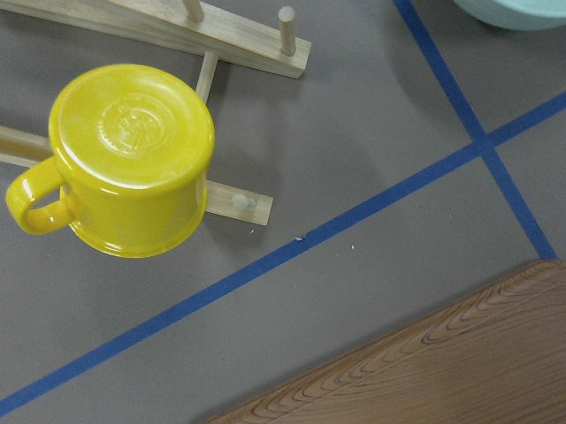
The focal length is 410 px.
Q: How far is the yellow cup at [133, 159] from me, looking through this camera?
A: 165 millimeters.
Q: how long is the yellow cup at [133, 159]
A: Probably 93 millimeters.
